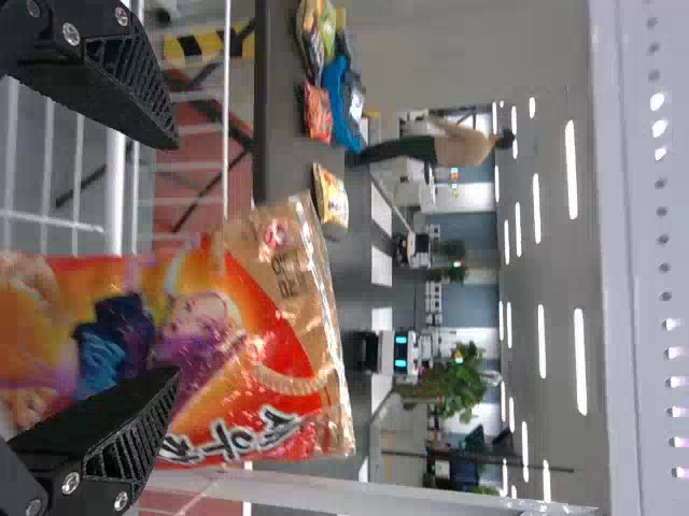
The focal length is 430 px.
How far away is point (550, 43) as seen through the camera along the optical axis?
1652mm

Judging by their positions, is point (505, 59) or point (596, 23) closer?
point (596, 23)

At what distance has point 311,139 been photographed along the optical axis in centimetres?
134.5

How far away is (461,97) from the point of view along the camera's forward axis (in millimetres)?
2098

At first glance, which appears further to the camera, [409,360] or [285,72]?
[409,360]

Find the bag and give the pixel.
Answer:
(258, 343)

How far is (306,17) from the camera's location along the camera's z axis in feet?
3.919

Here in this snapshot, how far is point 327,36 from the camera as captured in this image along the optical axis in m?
1.370

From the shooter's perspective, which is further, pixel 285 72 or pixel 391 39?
pixel 391 39

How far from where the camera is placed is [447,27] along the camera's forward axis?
5.142ft

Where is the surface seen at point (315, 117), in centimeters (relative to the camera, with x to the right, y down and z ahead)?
(-10.1, -41.7, 127.9)

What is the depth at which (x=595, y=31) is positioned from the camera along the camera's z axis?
0.248m

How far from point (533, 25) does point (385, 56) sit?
568 millimetres

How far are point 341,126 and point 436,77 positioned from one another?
26.80 inches

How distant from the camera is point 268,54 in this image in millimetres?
1070

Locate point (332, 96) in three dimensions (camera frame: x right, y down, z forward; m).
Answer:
(-0.058, -0.543, 1.438)

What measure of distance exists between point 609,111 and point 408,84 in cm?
188.2

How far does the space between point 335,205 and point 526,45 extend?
1.039 metres
